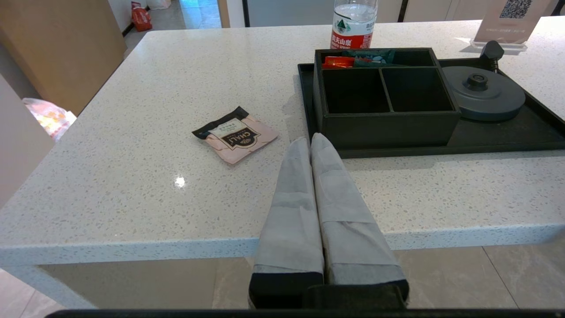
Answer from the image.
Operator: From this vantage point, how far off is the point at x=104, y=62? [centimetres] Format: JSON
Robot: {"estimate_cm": 200.5}
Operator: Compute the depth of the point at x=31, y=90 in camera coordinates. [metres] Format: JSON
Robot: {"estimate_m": 1.425}
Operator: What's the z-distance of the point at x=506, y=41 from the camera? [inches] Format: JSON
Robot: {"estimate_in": 23.7}
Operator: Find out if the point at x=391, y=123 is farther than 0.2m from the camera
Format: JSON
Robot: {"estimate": true}
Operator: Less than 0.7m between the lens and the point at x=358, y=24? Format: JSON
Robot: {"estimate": true}
